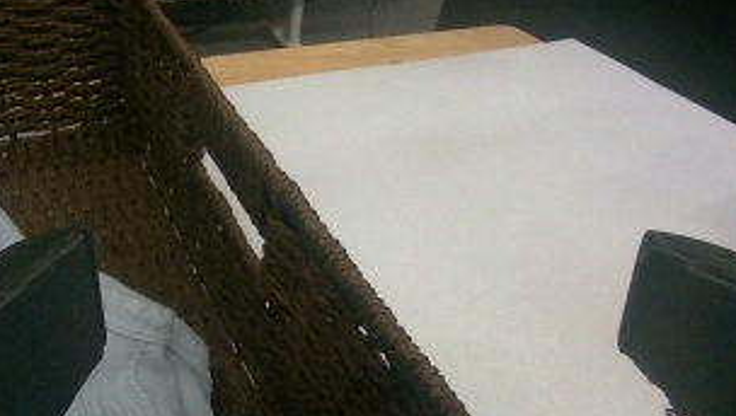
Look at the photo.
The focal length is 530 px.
From the lens, pixel (361,68) is about 0.523 meters away.
The image puts pixel (420,395) at a depth of 0.123 meters.
In camera coordinates, pixel (61,397) has a depth of 0.072 meters.
Between pixel (427,194) and pixel (502,301), the one closer to the camera is pixel (502,301).
